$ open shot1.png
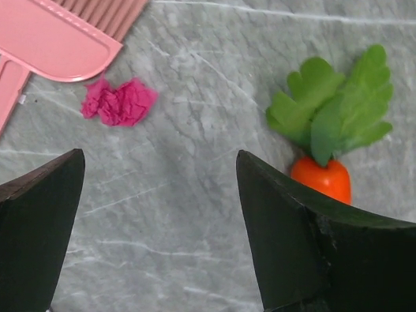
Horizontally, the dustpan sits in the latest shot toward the left.
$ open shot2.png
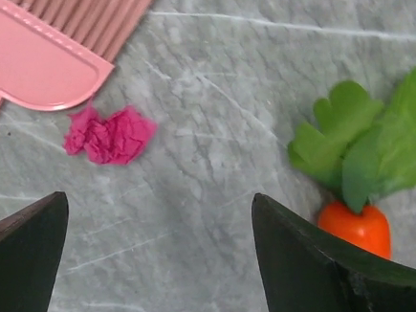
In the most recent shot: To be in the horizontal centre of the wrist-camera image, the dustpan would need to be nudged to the right.
